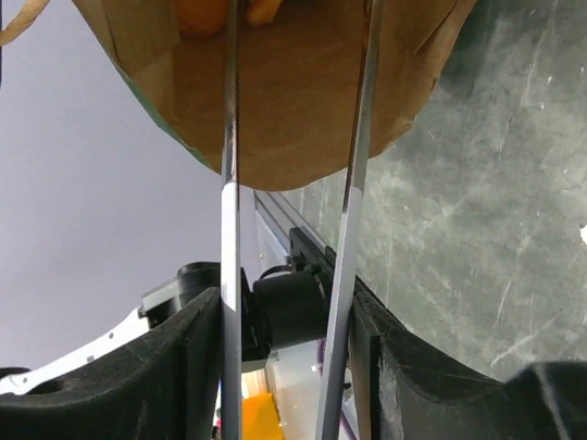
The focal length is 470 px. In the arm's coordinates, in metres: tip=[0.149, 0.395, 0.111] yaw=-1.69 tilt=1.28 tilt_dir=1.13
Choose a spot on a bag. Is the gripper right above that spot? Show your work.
Bag: pixel (300, 51)
Where the gripper would land: (551, 248)
Offset right in the picture ≈ -0.161 m
Offset up in the picture ≈ 0.044 m
Picture right, in the arm's axes = (cos(yaw), sin(yaw)) = (cos(-1.69), sin(-1.69)) = (-0.119, -0.993)
Picture up, in the arm's axes = (-sin(yaw), cos(yaw)) = (0.993, -0.119)
Move = offset right · picture right + offset up · picture up = -0.161 · (-0.119, -0.993) + 0.044 · (0.993, -0.119) = (0.063, 0.155) m
New position = tip + move = (0.149, 0.395) + (0.063, 0.155) = (0.212, 0.550) m
Distance to move = √(0.063² + 0.155²) = 0.167 m
Lined up (within 0.02 m)? 0.167 ≥ 0.02, so no
